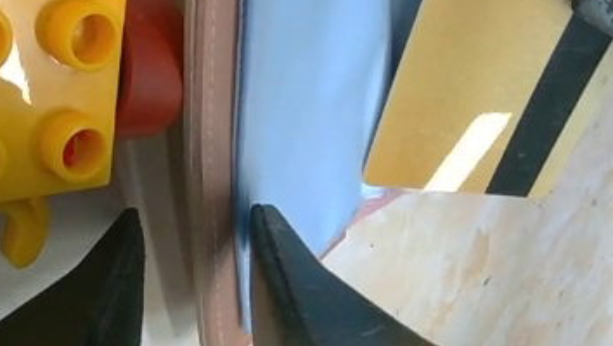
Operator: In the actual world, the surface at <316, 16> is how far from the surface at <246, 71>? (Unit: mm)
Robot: I'd say 23 mm.
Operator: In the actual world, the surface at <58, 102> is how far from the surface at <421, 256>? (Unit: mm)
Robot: I'd say 166 mm.
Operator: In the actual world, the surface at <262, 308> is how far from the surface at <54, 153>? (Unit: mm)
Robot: I'd say 42 mm.
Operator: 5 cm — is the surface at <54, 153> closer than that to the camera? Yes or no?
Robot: no
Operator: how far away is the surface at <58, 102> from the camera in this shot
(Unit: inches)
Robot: Maybe 3.8 in.
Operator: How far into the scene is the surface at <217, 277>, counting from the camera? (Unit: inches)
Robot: Estimated at 5.9 in.
